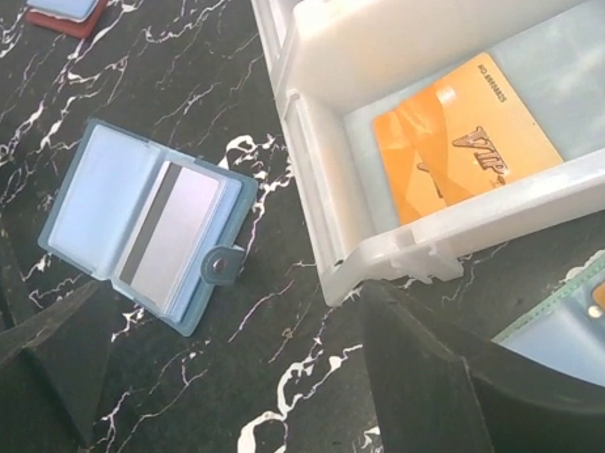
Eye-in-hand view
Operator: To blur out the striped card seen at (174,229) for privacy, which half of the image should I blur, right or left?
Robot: left
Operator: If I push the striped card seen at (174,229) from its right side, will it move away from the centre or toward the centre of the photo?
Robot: away from the centre
